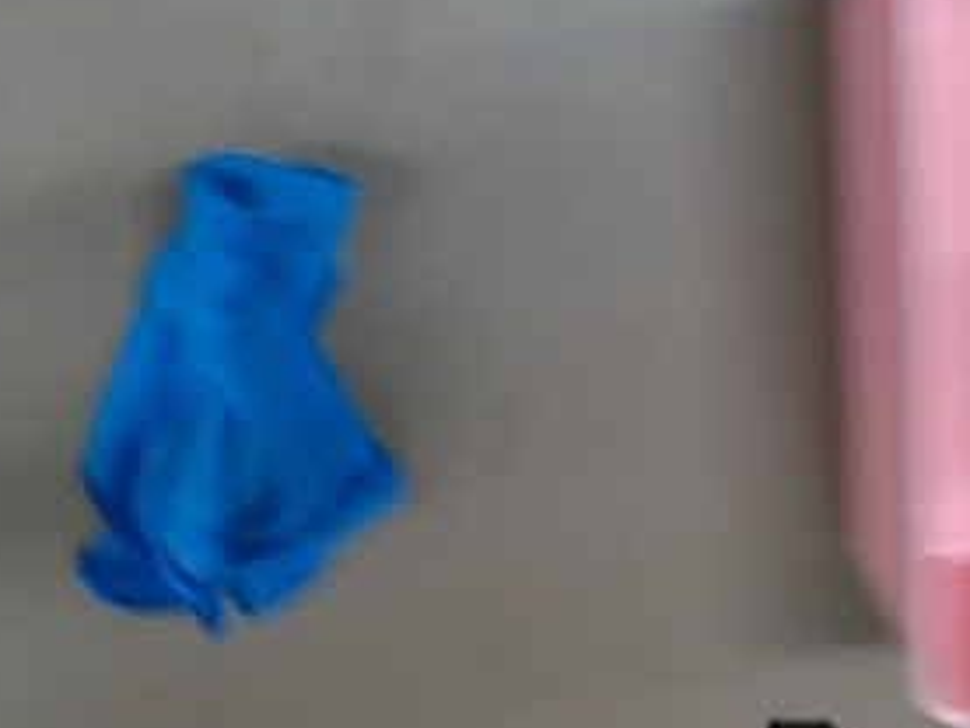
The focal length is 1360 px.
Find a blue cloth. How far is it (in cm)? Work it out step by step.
Pixel: (232, 463)
Endpoints: (200, 618), (326, 174)
Apparent size = √((326 - 200)² + (618 - 174)²) = 462 px
True size ≈ 16.1 cm
Depth = focal length · true size / apparent size = 1360 · 16.1 / 462 = 47.4 cm
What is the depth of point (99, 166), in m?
0.483
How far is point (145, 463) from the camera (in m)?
0.474
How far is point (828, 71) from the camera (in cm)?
47.9
